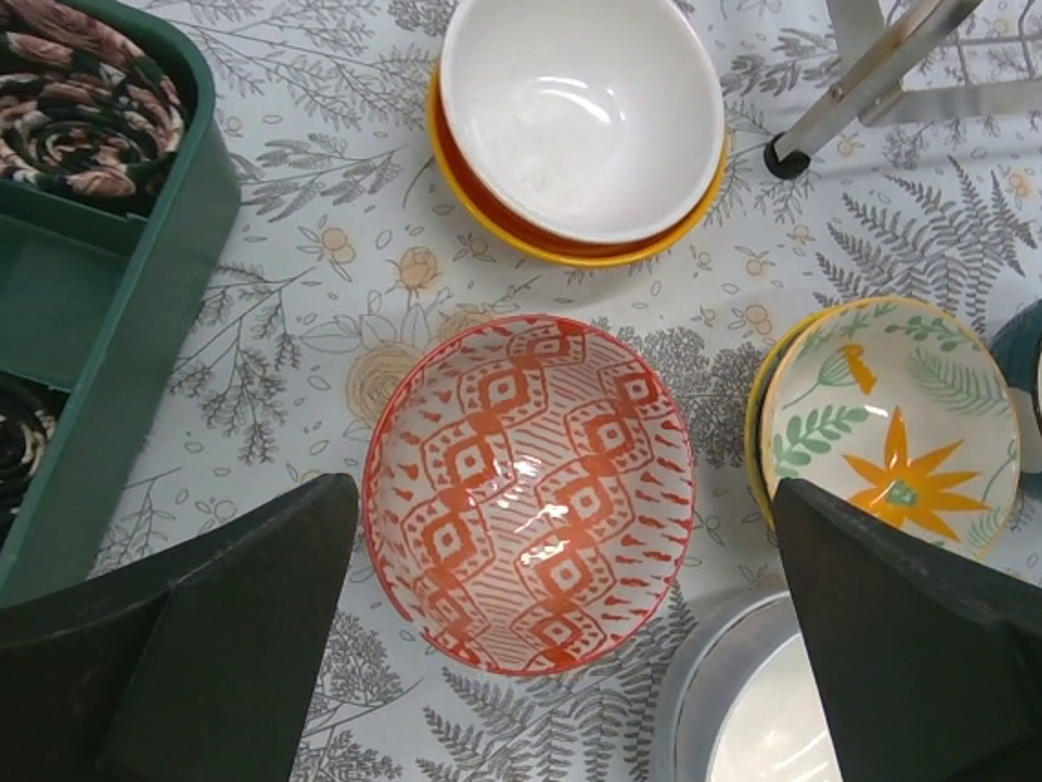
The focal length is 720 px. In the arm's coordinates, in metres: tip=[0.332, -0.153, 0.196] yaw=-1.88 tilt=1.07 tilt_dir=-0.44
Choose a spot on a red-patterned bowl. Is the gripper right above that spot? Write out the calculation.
Red-patterned bowl: at (531, 483)
Spot straight below the gripper: (492, 511)
Error right in the picture: about 0.015 m
Error up in the picture: about 0.011 m
Picture right, in the arm's axes = (cos(yaw), sin(yaw)) = (cos(-1.88), sin(-1.88)) = (-0.304, -0.953)
Picture up, in the arm's axes = (-sin(yaw), cos(yaw)) = (0.953, -0.304)
Move = error right * picture right + error up * picture up = 0.015 * (-0.304, -0.953) + 0.011 * (0.953, -0.304) = (0.006, -0.018) m
Target = tip + move = (0.332, -0.153) + (0.006, -0.018) = (0.338, -0.171) m
Length of the move = sqrt(0.006^2 + (-0.018)^2) = 0.019 m
Lined up (within 0.02 m)? 0.019 < 0.02, so yes
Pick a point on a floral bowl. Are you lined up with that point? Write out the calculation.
Floral bowl: at (887, 404)
Spot straight below the gripper: (492, 511)
Error right in the picture: about 0.189 m
Error up in the picture: about 0.052 m
Picture right, in the arm's axes = (cos(yaw), sin(yaw)) = (cos(-1.88), sin(-1.88)) = (-0.304, -0.953)
Picture up, in the arm's axes = (-sin(yaw), cos(yaw)) = (0.953, -0.304)
Move = error right * picture right + error up * picture up = 0.189 * (-0.304, -0.953) + 0.052 * (0.953, -0.304) = (-0.008, -0.196) m
Target = tip + move = (0.332, -0.153) + (-0.008, -0.196) = (0.324, -0.349) m
Length of the move = sqrt((-0.008)^2 + (-0.196)^2) = 0.196 m
Lined up (within 0.02 m)? 0.196 >= 0.02, so no
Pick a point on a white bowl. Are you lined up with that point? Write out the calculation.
White bowl: at (582, 99)
Spot straight below the gripper: (492, 511)
Error right in the picture: about 0.036 m
Error up in the picture: about 0.183 m
Picture right, in the arm's axes = (cos(yaw), sin(yaw)) = (cos(-1.88), sin(-1.88)) = (-0.304, -0.953)
Picture up, in the arm's axes = (-sin(yaw), cos(yaw)) = (0.953, -0.304)
Move = error right * picture right + error up * picture up = 0.036 * (-0.304, -0.953) + 0.183 * (0.953, -0.304) = (0.163, -0.090) m
Target = tip + move = (0.332, -0.153) + (0.163, -0.090) = (0.495, -0.243) m
Length of the move = sqrt(0.163^2 + (-0.090)^2) = 0.186 m
Lined up (within 0.02 m)? 0.186 >= 0.02, so no
